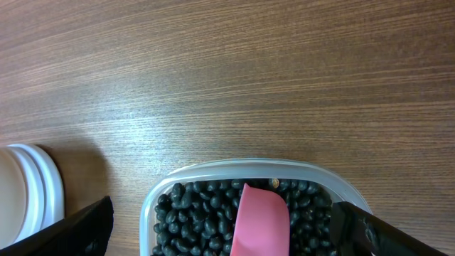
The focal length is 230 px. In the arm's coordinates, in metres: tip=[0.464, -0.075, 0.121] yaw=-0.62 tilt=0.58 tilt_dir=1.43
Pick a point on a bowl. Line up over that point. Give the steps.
Bowl: at (247, 168)
Going straight down, the gripper lands at: (254, 185)
Error right in the image ≈ -0.003 m
Error up in the image ≈ 0.013 m
Image right, in the arm's axes = (cos(yaw), sin(yaw)) = (cos(-0.62), sin(-0.62)) = (0.814, -0.581)
Image up, in the arm's axes = (-sin(yaw), cos(yaw)) = (0.581, 0.814)
Move = error right × image right + error up × image up = -0.003 × (0.814, -0.581) + 0.013 × (0.581, 0.814) = (0.005, 0.012) m
New position = tip + move = (0.464, -0.075) + (0.005, 0.012) = (0.469, -0.063) m
Length of the move = √(0.005² + 0.012²) = 0.013 m
Lined up to begin with (within 0.02 m)? 0.013 < 0.02, so yes
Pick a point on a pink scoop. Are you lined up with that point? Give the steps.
Pink scoop: at (261, 233)
Going straight down, the gripper lands at: (254, 185)
Error right in the image ≈ 0.008 m
Error up in the image ≈ -0.026 m
Image right, in the arm's axes = (cos(yaw), sin(yaw)) = (cos(-0.62), sin(-0.62)) = (0.814, -0.581)
Image up, in the arm's axes = (-sin(yaw), cos(yaw)) = (0.581, 0.814)
Move = error right × image right + error up × image up = 0.008 × (0.814, -0.581) + (-0.026) × (0.581, 0.814) = (-0.009, -0.026) m
New position = tip + move = (0.464, -0.075) + (-0.009, -0.026) = (0.455, -0.101) m
Length of the move = √((-0.009)² + (-0.026)²) = 0.028 m
Lined up (within 0.02 m)? 0.028 ≥ 0.02, so no
